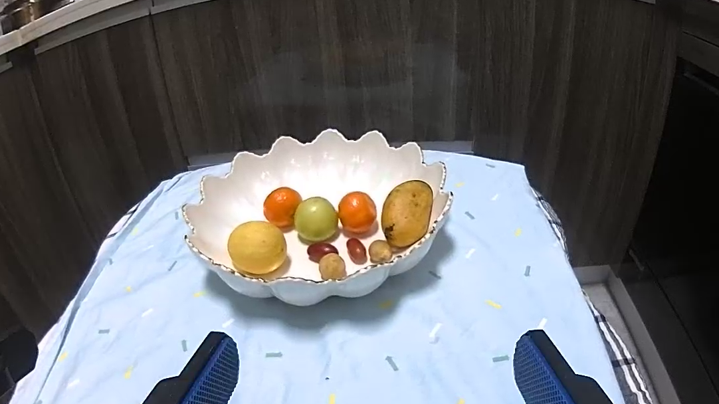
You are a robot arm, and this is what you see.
Seen from the camera, the mango located at <408, 204> lies at a depth of 40.5 cm.
When the green round fruit located at <315, 216> and the scalloped white bowl are compared by camera distance, the farther is the scalloped white bowl.
From the image, the width of the green round fruit located at <315, 216> is estimated at 4.6 cm.
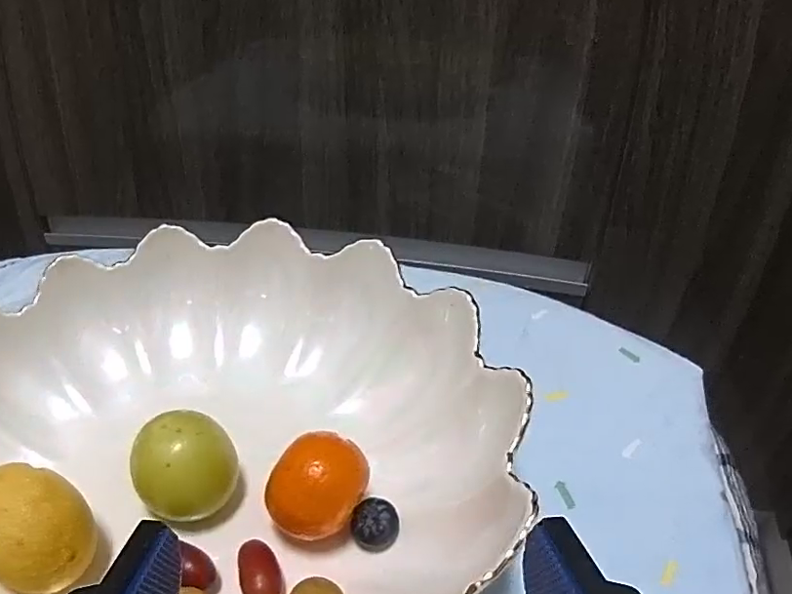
Seen from the camera, the yellow fruit located at <30, 530> lies at a depth of 19.7 cm.
When the small orange located at <318, 481> and the scalloped white bowl are compared by camera distance, the farther is the scalloped white bowl.
From the image, the width of the small orange located at <318, 481> is estimated at 3.6 cm.
